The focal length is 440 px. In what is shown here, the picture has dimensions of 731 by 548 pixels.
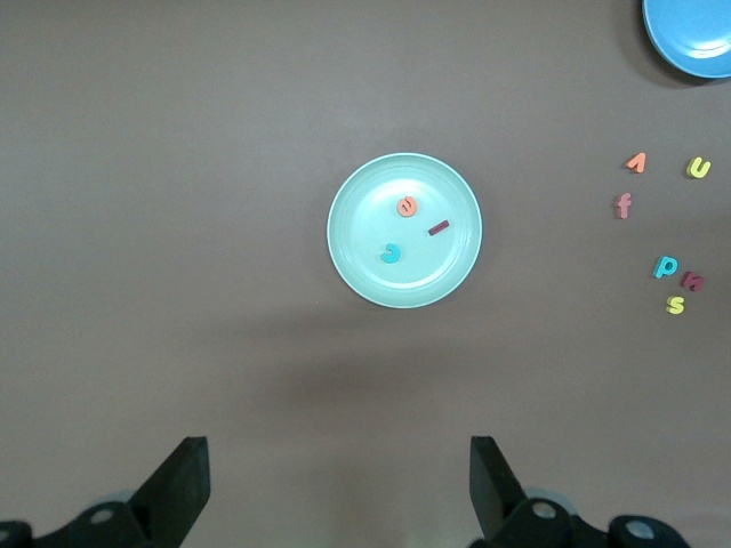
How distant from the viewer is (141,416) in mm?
617

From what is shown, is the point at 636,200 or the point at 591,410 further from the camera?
the point at 591,410

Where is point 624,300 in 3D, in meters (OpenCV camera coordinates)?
(0.357, 0.031, 0.615)

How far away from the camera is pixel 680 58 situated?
55.8cm

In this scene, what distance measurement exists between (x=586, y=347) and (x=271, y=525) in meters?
0.527

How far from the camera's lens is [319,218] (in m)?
0.582

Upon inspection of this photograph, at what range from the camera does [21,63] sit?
53.9 centimetres

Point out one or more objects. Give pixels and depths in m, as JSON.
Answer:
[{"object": "green plate", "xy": [406, 230], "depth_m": 0.583}]

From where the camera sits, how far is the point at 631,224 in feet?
1.961

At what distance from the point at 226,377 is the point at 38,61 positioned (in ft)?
1.510

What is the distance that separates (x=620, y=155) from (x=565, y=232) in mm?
122

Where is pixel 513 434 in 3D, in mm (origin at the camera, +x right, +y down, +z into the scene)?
(210, 226, 641)

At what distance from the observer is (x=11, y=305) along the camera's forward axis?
1.922 feet

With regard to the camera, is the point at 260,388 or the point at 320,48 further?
the point at 260,388

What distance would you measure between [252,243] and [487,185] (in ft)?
1.044

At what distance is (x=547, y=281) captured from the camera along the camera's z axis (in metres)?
0.606

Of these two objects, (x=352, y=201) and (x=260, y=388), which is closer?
(x=352, y=201)

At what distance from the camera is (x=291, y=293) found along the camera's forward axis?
0.597 meters
